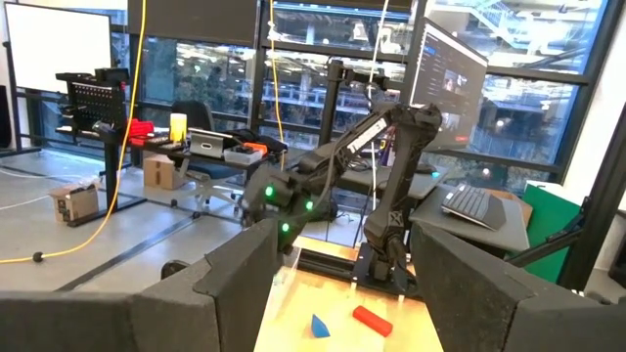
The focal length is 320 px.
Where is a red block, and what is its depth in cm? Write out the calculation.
Location: (366, 317)
Edge pixels: (354, 309), (391, 332)
Apparent span = √((391 - 354)² + (332 - 309)²) = 44 px
True span ≈ 8.1 cm
Depth = focal length × true span / apparent span = 320 × 8.1 / 44 = 58.9 cm
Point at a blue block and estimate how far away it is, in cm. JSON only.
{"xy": [318, 327], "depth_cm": 58.2}
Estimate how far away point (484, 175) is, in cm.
337.3
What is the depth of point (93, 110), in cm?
224.2
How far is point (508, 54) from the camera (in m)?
3.131
